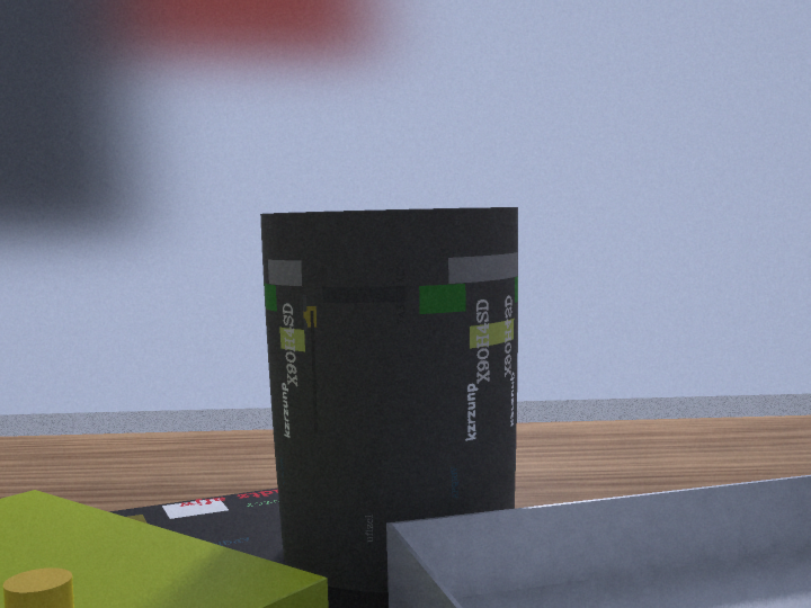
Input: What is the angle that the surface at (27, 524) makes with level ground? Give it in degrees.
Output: around 0°
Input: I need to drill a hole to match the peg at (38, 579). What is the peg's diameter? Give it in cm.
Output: around 2 cm
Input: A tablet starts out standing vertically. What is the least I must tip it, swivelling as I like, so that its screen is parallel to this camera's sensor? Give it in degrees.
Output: around 5°
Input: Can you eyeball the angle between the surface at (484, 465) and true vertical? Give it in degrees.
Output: around 2°
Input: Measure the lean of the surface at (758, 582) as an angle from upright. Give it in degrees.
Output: around 90°
